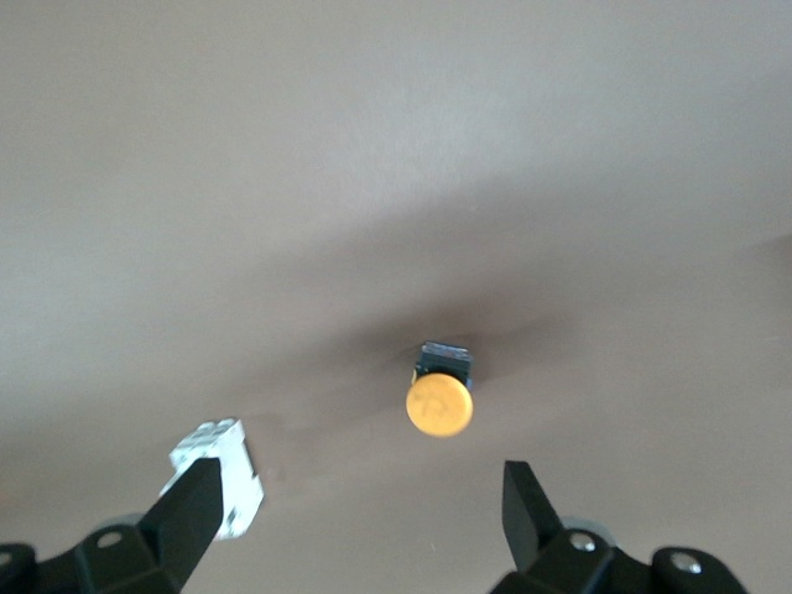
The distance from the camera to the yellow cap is 28.4 cm.
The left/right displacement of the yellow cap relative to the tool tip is 3.5 cm to the right.
